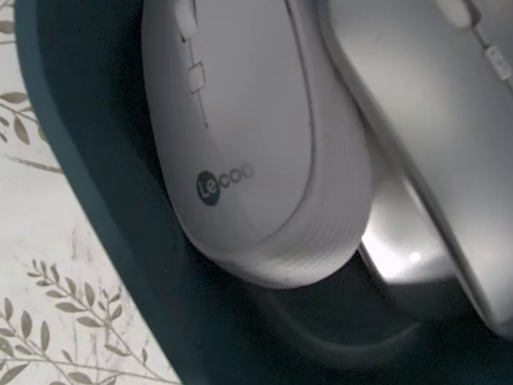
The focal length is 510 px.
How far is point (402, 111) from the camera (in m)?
0.119
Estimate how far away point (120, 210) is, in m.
0.118
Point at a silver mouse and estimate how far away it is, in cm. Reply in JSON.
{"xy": [459, 48], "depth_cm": 11.8}
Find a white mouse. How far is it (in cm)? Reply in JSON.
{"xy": [253, 111], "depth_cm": 12.2}
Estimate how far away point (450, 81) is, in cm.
11.8
